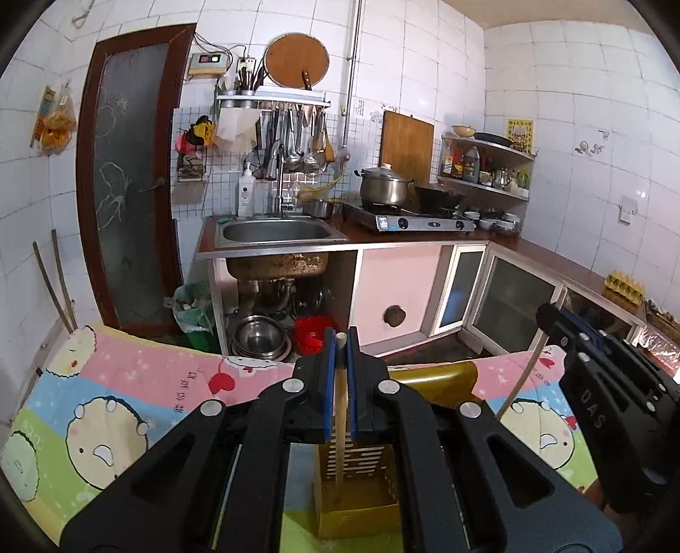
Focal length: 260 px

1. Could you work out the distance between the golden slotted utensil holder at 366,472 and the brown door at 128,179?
153.7 cm
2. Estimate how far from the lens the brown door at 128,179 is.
98.1 cm
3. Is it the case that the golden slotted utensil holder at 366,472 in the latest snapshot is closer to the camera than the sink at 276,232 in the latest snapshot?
yes
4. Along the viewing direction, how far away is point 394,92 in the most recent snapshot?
138.1 cm
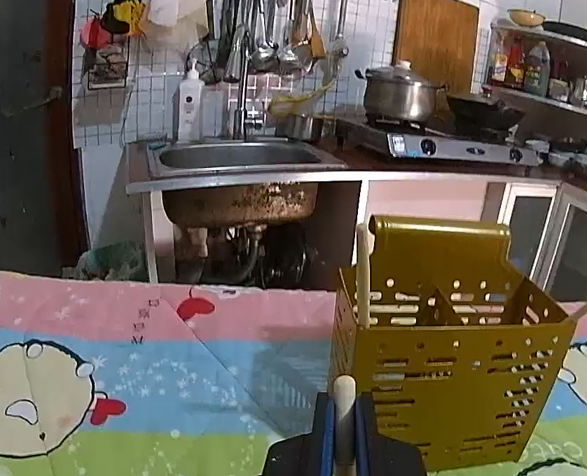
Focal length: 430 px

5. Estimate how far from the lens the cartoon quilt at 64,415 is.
29.5 cm
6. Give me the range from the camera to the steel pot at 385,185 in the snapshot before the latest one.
118.7 cm
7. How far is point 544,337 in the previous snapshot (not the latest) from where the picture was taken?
13.0 cm
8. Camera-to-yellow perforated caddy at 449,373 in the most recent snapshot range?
23.8 cm
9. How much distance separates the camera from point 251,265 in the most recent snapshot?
150.3 cm
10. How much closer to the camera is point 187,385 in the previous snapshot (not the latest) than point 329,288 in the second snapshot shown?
108.3 cm
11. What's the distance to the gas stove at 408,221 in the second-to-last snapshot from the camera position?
117.5 cm
